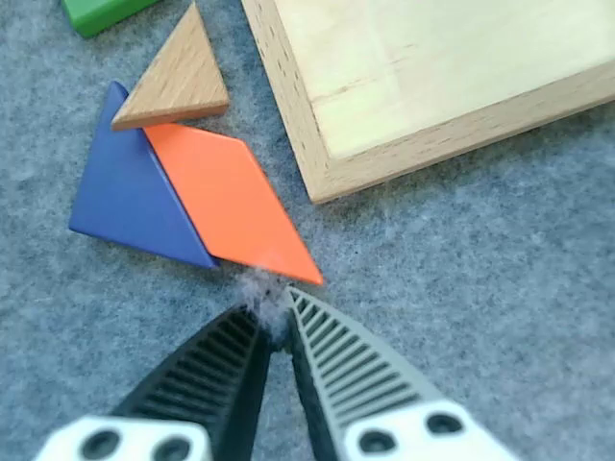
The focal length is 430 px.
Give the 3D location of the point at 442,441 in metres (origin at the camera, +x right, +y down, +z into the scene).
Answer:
(0.021, 0.033, 0.068)

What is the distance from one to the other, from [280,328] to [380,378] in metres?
0.04

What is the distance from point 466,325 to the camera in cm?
12.8

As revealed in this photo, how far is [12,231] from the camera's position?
143mm

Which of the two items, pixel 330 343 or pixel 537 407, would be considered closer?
pixel 330 343

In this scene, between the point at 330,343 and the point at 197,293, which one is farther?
the point at 197,293

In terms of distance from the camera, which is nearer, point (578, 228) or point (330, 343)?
point (330, 343)

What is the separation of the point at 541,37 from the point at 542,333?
3.41 inches

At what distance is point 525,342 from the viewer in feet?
0.41

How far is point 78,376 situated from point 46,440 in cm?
2.3

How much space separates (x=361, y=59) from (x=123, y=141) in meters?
0.08

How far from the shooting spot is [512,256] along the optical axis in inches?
5.04

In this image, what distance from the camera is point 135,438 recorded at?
0.07 metres

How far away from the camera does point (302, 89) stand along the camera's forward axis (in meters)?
0.13

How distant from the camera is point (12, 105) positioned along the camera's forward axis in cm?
14.5

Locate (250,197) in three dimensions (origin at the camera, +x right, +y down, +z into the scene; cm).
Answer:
(-1.7, -1.0, 12.6)

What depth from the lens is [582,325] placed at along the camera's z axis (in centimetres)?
12.5

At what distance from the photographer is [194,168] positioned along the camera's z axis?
0.13 m

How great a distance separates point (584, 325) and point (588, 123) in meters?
0.06

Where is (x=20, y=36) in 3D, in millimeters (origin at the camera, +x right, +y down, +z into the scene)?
(-97, -66, 146)
